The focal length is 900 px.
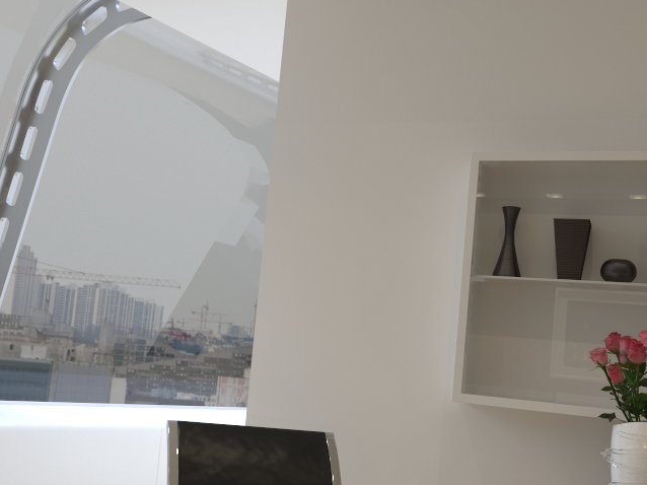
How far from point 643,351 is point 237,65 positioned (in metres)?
4.22

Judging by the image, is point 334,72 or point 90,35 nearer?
point 334,72

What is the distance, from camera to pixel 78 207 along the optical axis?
6.04m

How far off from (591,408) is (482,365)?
393 mm

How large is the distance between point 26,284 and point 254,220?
221 centimetres

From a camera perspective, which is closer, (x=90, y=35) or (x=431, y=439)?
(x=431, y=439)

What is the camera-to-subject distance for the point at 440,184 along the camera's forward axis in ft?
11.8

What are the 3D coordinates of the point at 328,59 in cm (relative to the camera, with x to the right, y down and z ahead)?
(2, -78, 386)

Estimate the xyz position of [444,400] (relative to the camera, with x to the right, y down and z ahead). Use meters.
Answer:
(0.46, 0.60, 3.46)

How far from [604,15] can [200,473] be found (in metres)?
2.24

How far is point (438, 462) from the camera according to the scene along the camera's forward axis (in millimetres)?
3428

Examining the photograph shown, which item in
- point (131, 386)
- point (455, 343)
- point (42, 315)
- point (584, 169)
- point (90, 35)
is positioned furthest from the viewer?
point (131, 386)

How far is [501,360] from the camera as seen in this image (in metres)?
3.24

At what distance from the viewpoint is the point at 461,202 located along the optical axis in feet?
11.7

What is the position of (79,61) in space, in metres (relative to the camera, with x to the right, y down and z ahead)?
(-1.45, -1.08, 5.29)

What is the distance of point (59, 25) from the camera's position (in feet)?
17.6

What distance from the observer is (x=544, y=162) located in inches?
130

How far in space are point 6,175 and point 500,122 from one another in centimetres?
329

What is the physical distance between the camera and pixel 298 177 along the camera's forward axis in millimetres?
3821

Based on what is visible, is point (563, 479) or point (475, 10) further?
point (475, 10)

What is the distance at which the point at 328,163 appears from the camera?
3.78 metres

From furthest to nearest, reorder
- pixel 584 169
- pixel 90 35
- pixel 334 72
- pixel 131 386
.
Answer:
pixel 131 386
pixel 90 35
pixel 334 72
pixel 584 169

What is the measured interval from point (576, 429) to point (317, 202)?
4.41 ft
